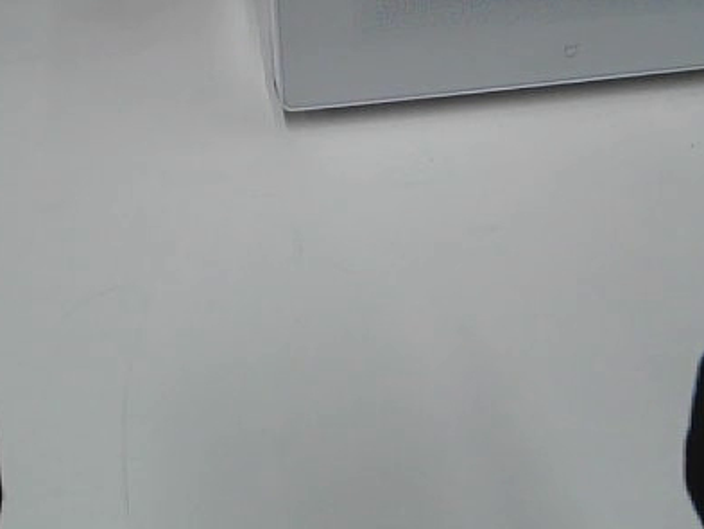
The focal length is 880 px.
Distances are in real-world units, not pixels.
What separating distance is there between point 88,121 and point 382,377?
26.2cm

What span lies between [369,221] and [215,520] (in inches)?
7.46

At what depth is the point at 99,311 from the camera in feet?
1.506

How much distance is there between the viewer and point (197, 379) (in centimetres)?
43.3

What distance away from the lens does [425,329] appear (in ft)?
1.486

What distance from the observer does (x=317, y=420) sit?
419 millimetres

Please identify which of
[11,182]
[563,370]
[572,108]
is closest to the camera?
[563,370]

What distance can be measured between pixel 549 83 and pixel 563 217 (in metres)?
0.102

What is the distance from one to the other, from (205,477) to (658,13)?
1.210 ft

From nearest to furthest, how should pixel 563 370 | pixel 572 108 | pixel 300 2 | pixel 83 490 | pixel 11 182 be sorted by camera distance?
1. pixel 83 490
2. pixel 563 370
3. pixel 300 2
4. pixel 11 182
5. pixel 572 108

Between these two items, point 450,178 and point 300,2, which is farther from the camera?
point 450,178

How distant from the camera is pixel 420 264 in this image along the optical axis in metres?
0.480

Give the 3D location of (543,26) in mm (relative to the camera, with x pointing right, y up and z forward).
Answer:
(112, 140, 518)

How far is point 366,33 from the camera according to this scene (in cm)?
49.6

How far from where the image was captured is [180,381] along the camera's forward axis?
0.432 m

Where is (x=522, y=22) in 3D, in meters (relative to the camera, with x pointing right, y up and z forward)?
(0.099, 0.141, 0.513)

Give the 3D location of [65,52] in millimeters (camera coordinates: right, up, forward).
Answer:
(-195, 144, 600)

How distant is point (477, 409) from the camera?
16.63 inches

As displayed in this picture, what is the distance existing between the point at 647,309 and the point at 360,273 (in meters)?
0.150

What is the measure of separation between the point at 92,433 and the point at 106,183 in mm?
166

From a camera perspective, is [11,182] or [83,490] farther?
[11,182]

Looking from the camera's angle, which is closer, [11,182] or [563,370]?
[563,370]

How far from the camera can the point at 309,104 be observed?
531 millimetres
